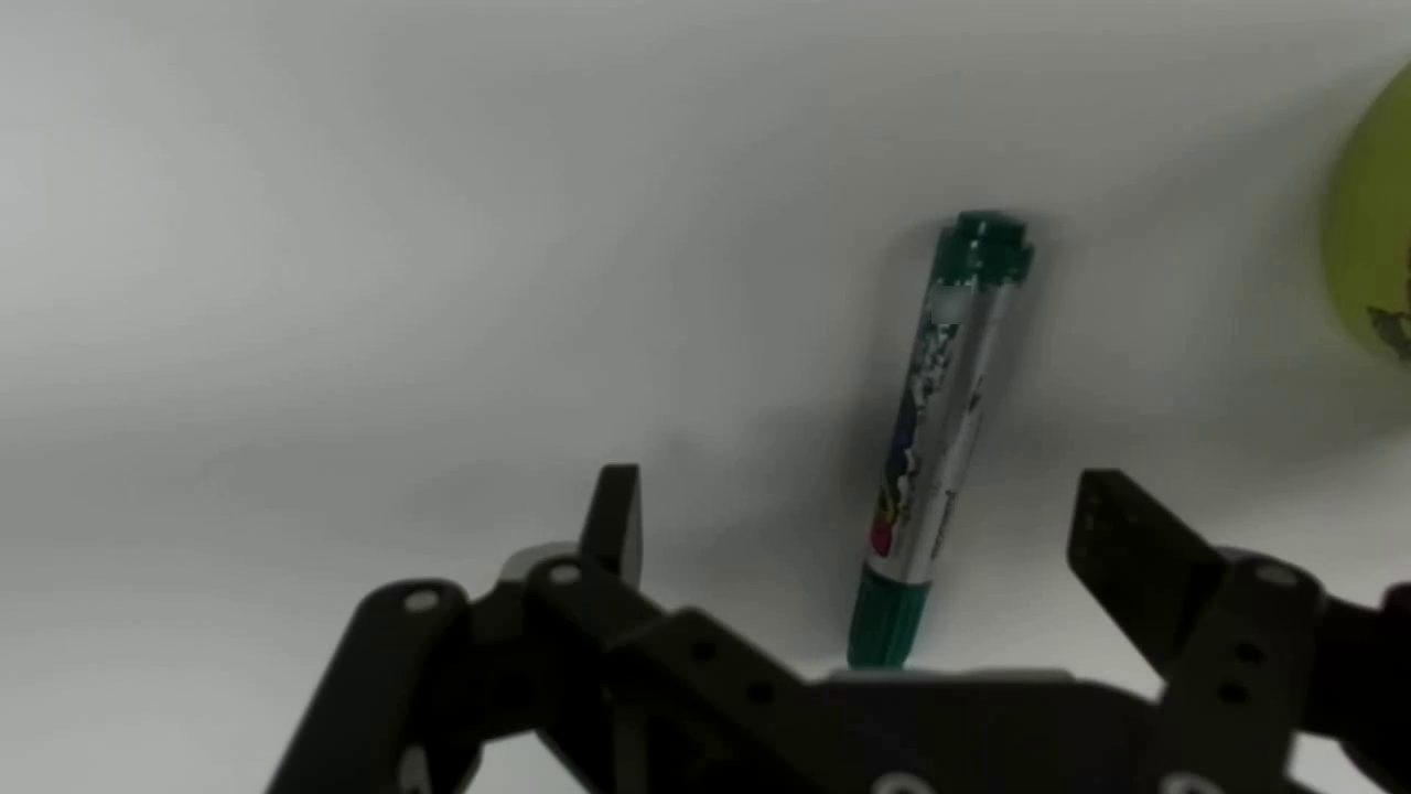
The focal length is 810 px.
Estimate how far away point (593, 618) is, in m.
0.106
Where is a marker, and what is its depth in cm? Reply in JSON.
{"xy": [987, 251], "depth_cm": 16.6}
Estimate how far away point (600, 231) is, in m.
0.183
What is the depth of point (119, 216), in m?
0.185
